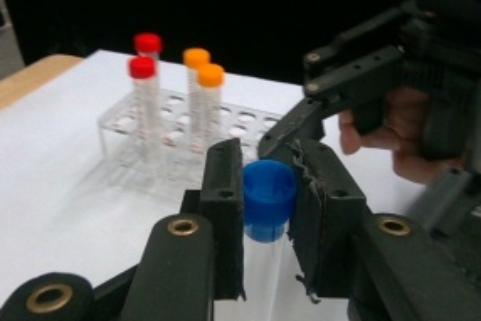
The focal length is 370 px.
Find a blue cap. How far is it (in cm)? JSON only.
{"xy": [269, 178], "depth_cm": 9.5}
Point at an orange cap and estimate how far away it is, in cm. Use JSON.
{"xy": [211, 71], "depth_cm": 28.7}
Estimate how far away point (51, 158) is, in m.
0.380
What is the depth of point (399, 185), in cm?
37.2
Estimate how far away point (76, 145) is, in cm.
40.1
